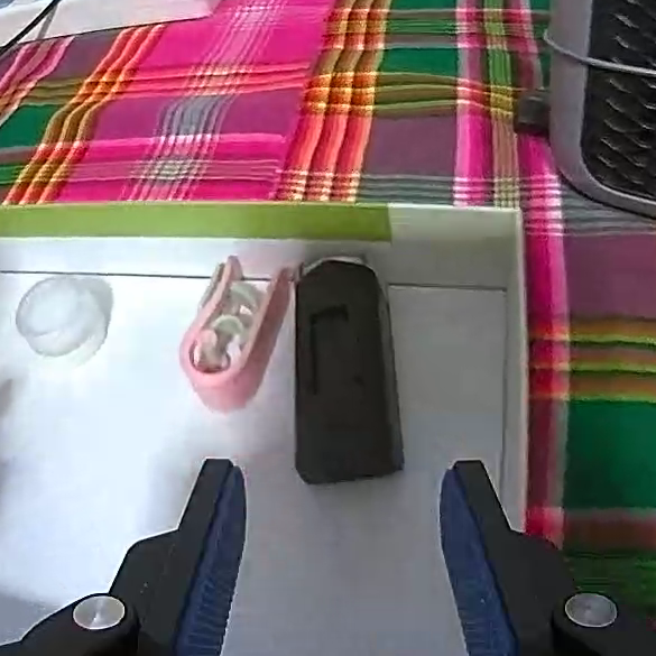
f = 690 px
width across the pink holder @ (225, 351) ... 24 mm
length (the pink holder @ (225, 351)) ... 39 mm
the pink holder @ (225, 351) z-depth ... 198 mm
